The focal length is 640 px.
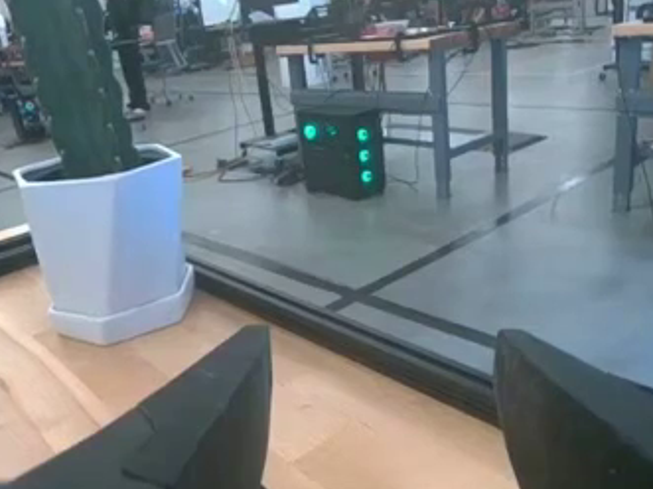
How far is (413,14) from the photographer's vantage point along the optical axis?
10.934ft

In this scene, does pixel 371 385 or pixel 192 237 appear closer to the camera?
pixel 371 385

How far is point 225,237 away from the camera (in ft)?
10.374

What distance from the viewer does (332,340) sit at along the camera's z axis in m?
0.491

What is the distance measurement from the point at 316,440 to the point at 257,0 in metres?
3.419

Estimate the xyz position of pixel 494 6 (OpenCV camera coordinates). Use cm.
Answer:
(86.9, -123.1, 336.8)

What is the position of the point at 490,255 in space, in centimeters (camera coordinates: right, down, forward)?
(66.7, 4.6, 262.2)

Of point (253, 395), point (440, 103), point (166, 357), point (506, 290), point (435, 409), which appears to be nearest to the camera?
point (253, 395)

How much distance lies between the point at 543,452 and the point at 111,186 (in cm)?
45.3

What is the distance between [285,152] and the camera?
146.55 inches

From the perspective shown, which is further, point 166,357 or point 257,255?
point 257,255

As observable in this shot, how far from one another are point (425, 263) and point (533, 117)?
2069mm

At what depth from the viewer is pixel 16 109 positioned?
13.803 ft

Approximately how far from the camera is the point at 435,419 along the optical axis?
397 millimetres

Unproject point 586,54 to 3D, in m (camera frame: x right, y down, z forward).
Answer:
(1.709, -1.247, 4.254)

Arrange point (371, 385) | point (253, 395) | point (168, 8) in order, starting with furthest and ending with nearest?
1. point (168, 8)
2. point (371, 385)
3. point (253, 395)

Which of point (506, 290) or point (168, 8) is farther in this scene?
point (168, 8)

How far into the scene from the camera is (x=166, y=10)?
4083 mm

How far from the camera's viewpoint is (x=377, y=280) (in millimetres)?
2487

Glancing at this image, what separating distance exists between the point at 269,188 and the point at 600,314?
2195mm

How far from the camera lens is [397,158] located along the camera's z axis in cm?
399.6

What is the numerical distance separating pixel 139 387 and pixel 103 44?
268 mm

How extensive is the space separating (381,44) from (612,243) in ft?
4.353
